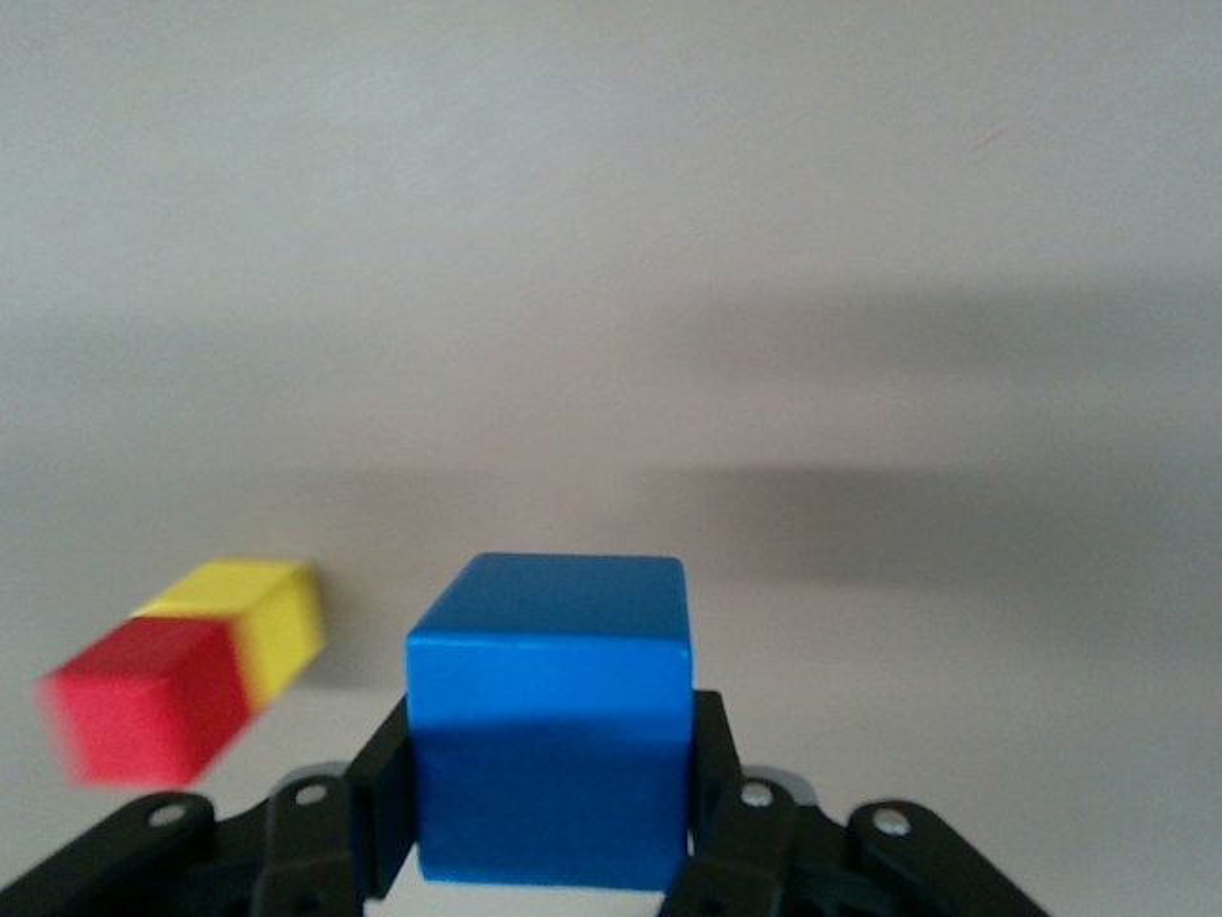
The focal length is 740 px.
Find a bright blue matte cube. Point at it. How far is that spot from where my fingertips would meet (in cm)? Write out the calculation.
Where the fingertips would meet: pixel (567, 730), depth ≈ 16.4 cm
Bright blue matte cube: pixel (548, 663), depth ≈ 13.0 cm
Ahead = object depth - fingertip depth = 13.0 - 16.4 = -3.4 cm
Right of the fingertips ≈ -0.1 cm
Down from the fingertips ≈ -2.4 cm
Distance = sqrt(ahead^2 + right^2 + down^2) = sqrt((-3.4)^2 + (-0.1)^2 + (-2.4)^2) = 4.2 cm
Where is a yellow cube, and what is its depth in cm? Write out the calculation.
Position in the image: (264, 597)
Opposite edges: (195, 570), (310, 659)
Size in the image = sqrt((310 - 195)^2 + (659 - 570)^2) = 145 px
Real size ≈ 6.7 cm
Depth = focal length * real size / size in the image = 740 * 6.7 / 145 = 34.2 cm
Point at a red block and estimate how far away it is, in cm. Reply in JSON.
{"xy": [149, 702], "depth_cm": 25.9}
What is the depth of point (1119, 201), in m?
0.258
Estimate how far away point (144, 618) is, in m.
0.306
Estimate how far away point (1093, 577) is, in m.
0.306
